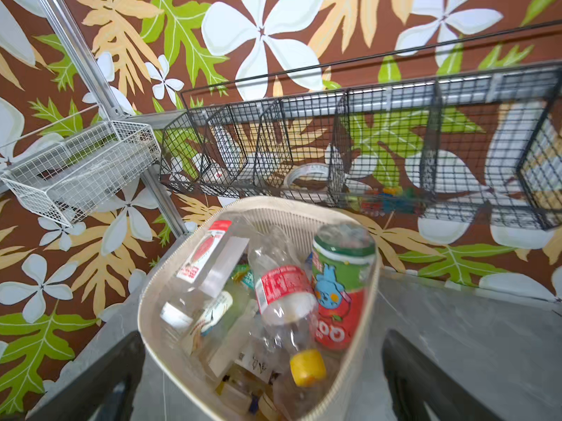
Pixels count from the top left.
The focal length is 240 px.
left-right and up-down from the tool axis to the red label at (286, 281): Right by 2.5 centimetres; down by 8.3 centimetres.
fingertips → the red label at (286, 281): 15.2 centimetres.
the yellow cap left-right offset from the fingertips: Right by 4.3 centimetres.
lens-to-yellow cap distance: 22.2 centimetres.
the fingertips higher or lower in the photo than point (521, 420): Higher.
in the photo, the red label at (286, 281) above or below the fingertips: Above.
